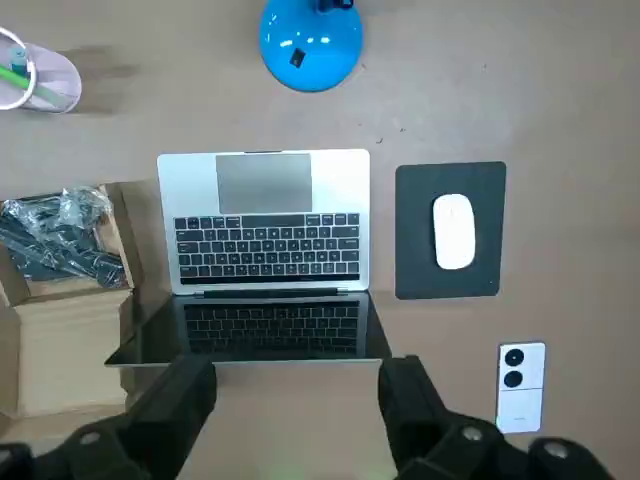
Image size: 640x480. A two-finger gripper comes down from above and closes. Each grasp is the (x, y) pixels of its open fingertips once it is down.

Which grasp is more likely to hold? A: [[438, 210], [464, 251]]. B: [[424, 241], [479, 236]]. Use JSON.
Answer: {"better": "B", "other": "too_narrow"}

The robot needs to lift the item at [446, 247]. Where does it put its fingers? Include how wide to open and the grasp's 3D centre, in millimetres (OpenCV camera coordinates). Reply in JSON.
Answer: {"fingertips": [[426, 234], [476, 227]], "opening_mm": 76, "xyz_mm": [192, -20, 578]}

